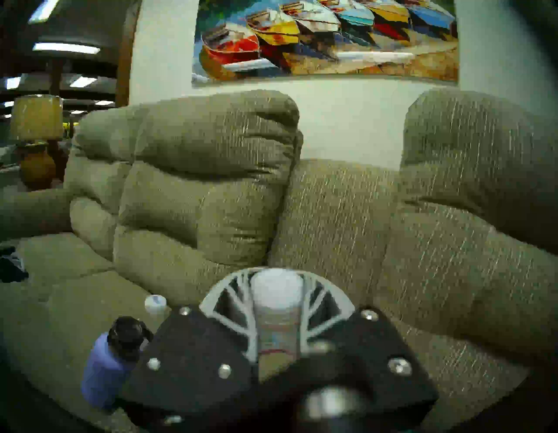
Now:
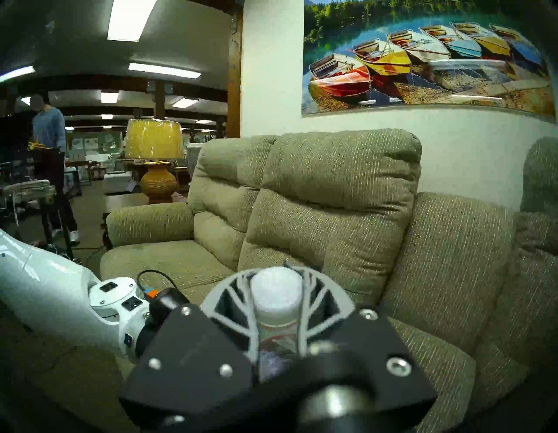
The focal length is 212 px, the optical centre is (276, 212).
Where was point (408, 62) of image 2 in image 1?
[297, 32]
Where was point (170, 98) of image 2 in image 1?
[68, 77]
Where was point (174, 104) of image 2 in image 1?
[72, 84]
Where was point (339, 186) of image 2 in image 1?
[208, 149]
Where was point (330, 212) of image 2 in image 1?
[205, 181]
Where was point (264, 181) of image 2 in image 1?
[136, 152]
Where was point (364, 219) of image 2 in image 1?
[235, 185]
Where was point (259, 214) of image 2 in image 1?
[131, 191]
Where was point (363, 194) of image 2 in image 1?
[233, 157]
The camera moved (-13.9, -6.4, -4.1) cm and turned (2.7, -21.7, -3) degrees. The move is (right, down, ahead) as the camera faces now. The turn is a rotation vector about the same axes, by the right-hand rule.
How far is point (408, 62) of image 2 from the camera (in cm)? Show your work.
In image 1: (297, 32)
Lens distortion: too large to triangulate
Depth by eye ≈ 74.5 cm
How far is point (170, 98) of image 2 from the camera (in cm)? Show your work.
In image 1: (68, 77)
Lens distortion: too large to triangulate
Depth by eye ≈ 441.2 cm
